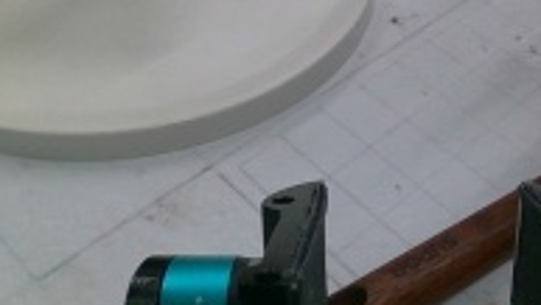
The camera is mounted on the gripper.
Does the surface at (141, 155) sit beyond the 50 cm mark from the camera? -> No
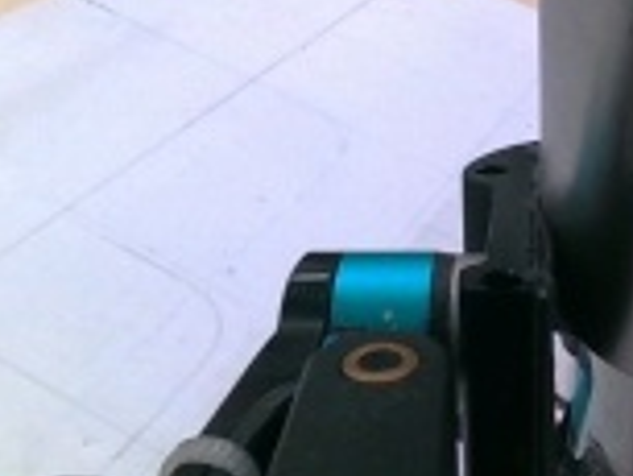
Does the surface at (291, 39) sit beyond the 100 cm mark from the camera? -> No
